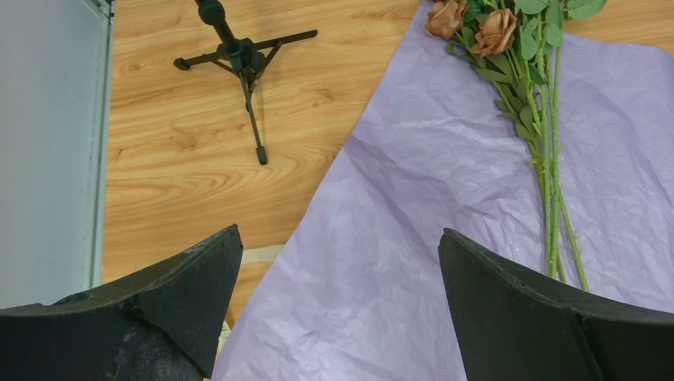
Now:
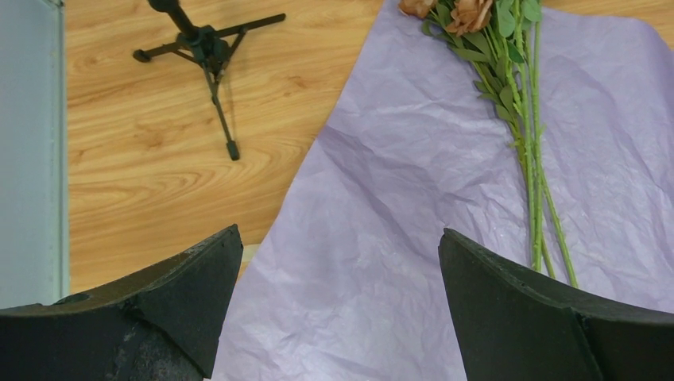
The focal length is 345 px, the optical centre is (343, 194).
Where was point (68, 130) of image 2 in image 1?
[109, 130]
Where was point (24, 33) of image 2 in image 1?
[77, 40]
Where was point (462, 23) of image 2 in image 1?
[485, 45]
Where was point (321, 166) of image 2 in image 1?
[346, 173]
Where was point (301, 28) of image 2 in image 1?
[331, 44]
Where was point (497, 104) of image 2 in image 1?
[516, 123]
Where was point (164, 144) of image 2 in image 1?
[197, 147]
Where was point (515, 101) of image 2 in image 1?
[535, 120]
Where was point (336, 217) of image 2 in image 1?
[358, 223]
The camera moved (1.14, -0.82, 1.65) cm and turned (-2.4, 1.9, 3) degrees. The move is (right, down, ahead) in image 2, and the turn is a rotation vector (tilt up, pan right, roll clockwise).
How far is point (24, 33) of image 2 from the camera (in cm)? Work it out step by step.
Match in image 1: (77, 40)
Lens distortion: small
With the camera's turn undone = (77, 40) rotated by (2.4, -1.9, -3) degrees = (44, 33)
Parallax in x = 44 − 24 = 20 px
Pixels from centre = 44 − 343 = -299 px
Depth = (focal length × move right − pixels from centre × move ahead) / parallax = (345 × 1.14 − (-299) × 1.65) / 20 = (393.3 − (-493.35)) / 20 = 886.65 / 20 = 44.3 cm
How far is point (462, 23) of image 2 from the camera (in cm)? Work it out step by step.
Match in image 1: (485, 45)
Lens distortion: small
With the camera's turn undone = (485, 45) rotated by (2.4, -1.9, -3) degrees = (466, 23)
Parallax in x = 466 − 462 = 4 px, too small to triangulate
Estimated depth ≈ 35.7 cm
